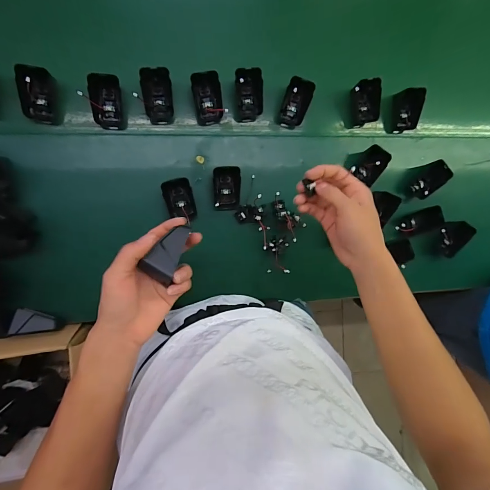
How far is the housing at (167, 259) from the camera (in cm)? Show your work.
Endpoints: (186, 224), (151, 278)
Actual size ≈ 7.1 cm
Apparent size = √((186 − 151)² + (278 − 224)²) = 64 px
Focal length ≈ 300 px
Distance = focal length × actual size / apparent size = 300 × 7.1 / 64 = 33.3 cm
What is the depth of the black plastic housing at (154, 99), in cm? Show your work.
Endpoints: (154, 68), (159, 124)
Actual size ≈ 8.9 cm
Apparent size = √((159 − 154)² + (124 − 68)²) = 56 px
Distance = focal length × actual size / apparent size = 300 × 8.9 / 56 = 47.7 cm
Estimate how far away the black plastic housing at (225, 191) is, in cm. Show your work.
Endpoints: (226, 166), (226, 210)
Actual size ≈ 7.2 cm
Apparent size = 210 − 166 = 44 px
Distance = focal length × actual size / apparent size = 300 × 7.2 / 44 = 49.1 cm
